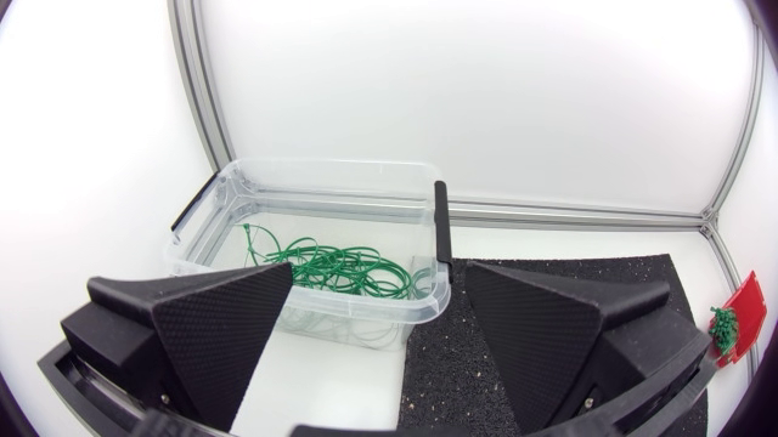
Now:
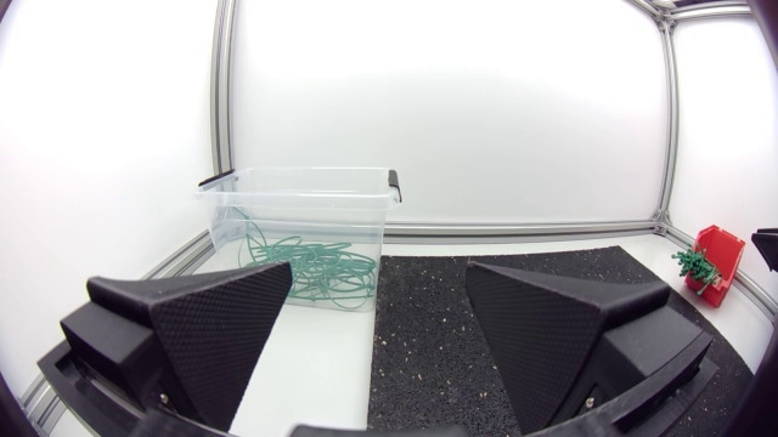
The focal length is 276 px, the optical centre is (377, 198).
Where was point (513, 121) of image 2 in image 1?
[598, 87]
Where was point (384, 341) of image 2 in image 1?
[412, 404]
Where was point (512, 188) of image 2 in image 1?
[579, 166]
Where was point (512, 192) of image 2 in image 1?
[578, 170]
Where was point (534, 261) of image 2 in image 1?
[586, 274]
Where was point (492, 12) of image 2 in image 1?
out of view
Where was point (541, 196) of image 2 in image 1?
[608, 177]
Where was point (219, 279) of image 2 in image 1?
on the gripper
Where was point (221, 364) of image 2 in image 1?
on the gripper
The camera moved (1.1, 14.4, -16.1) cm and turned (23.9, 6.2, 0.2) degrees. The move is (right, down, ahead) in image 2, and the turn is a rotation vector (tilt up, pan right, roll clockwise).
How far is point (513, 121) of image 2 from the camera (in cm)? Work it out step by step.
Same point in image 1: (598, 87)
Lens distortion: too large to triangulate
Depth ≈ 55.8 cm
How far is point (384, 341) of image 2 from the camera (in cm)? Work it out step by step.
Same point in image 1: (412, 404)
Lens distortion: too large to triangulate
Depth ≈ 29.5 cm
